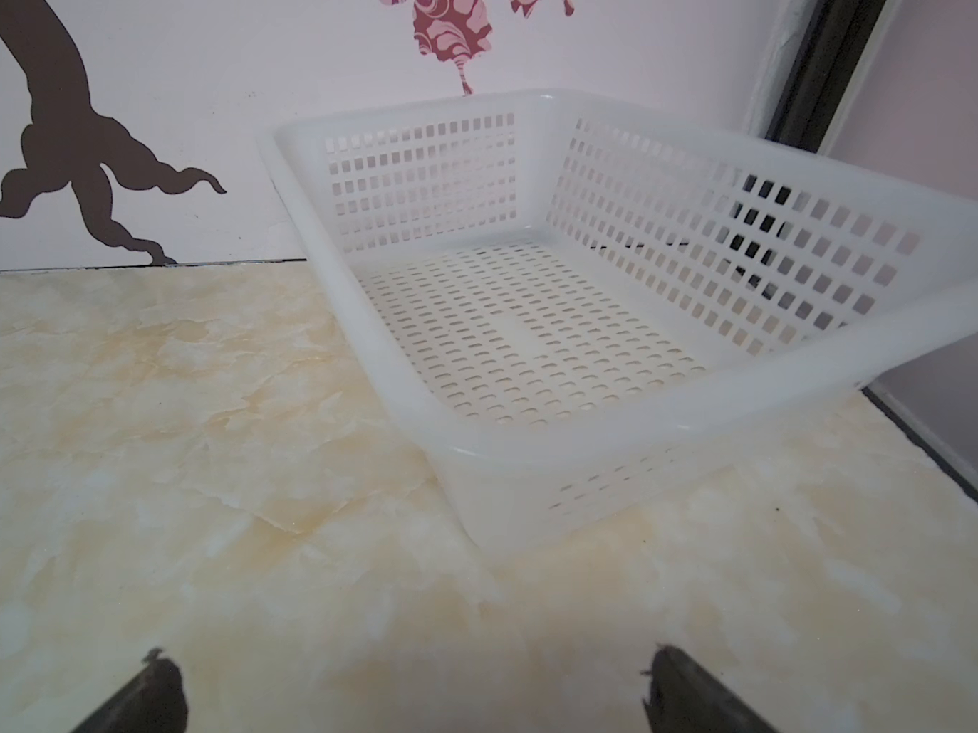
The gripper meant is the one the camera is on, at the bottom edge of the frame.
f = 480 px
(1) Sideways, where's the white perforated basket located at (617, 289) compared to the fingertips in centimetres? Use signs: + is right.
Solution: 14.8
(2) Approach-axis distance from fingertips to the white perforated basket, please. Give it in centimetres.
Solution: 30.6
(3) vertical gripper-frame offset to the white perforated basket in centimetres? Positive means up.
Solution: 0.4
